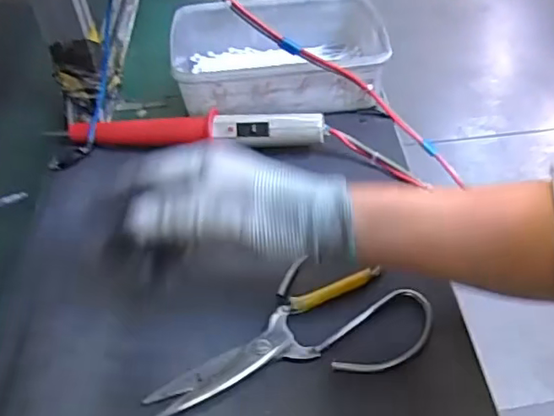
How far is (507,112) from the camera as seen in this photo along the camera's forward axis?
1.808 metres

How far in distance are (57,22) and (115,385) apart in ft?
1.168

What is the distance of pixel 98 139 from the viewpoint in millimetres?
578

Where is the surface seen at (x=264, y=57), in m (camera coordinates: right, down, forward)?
(-0.014, -0.181, 0.694)

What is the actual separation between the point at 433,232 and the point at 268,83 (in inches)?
10.53

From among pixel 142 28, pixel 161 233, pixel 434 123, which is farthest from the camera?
pixel 434 123

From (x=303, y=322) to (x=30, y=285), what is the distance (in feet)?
0.710

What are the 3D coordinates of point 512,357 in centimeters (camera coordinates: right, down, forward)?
(46.8, 29.6, 112.8)

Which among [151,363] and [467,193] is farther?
[151,363]

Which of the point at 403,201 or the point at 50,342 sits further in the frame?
the point at 50,342

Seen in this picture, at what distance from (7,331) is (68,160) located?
18.2 centimetres

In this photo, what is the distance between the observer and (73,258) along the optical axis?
18.53 inches

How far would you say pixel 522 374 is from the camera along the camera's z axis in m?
1.121

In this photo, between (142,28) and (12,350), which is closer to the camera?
(12,350)

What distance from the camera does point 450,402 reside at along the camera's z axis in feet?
1.217

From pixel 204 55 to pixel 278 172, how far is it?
0.373 m

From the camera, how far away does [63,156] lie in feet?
1.848

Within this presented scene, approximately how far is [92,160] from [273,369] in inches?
11.17

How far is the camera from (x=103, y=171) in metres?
0.540

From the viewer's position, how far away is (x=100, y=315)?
440 mm

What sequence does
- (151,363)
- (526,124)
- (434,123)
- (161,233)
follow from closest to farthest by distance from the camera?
1. (161,233)
2. (151,363)
3. (526,124)
4. (434,123)

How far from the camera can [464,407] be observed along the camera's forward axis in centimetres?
36.8

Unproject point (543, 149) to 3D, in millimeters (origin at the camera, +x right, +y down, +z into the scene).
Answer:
(767, -169, 1624)
